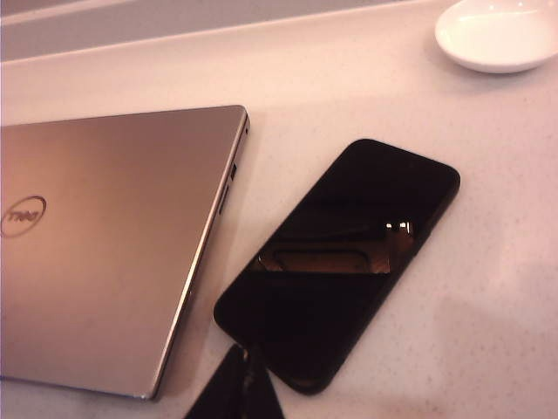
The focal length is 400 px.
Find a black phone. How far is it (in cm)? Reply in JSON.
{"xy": [301, 303], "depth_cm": 22.4}
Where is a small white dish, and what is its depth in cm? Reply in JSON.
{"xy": [486, 35], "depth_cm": 33.0}
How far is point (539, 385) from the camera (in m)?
0.183
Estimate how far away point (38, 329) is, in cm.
24.4
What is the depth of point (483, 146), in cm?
27.3
